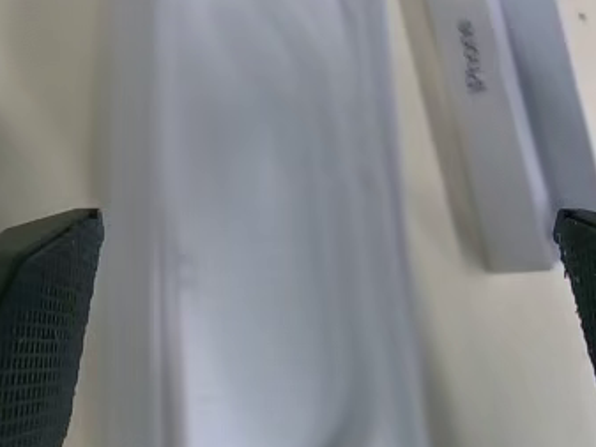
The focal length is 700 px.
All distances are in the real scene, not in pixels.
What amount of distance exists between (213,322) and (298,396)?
35 mm

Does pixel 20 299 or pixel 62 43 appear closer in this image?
pixel 20 299

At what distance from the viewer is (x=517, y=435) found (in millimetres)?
289

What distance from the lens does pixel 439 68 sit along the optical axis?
0.925 ft

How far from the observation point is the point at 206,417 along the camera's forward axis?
15.0cm

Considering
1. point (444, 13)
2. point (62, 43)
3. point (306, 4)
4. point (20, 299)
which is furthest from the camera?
point (444, 13)

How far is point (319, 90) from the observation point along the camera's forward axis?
0.203 m

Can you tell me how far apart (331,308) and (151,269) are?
2.57 inches

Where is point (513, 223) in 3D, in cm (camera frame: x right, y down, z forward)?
(8.8, 0.0, 28.5)

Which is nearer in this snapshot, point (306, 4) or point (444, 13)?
point (306, 4)

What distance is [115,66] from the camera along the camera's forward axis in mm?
146

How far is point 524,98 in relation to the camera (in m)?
0.348

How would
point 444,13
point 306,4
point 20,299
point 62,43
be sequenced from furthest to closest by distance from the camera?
point 444,13, point 306,4, point 62,43, point 20,299

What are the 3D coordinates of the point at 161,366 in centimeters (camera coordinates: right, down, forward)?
(-2.8, 2.9, 14.2)

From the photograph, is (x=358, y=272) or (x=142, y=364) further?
(x=358, y=272)

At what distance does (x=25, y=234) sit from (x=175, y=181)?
0.072 meters

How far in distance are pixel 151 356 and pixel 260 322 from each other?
0.036 metres

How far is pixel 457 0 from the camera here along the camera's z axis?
0.910ft

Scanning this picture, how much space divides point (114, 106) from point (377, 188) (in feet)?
0.339

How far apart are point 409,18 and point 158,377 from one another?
18.2cm

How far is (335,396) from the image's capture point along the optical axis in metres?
0.188

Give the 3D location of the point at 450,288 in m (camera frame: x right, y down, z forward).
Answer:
(0.056, 0.024, 0.259)

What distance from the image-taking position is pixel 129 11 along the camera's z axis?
15.0 cm
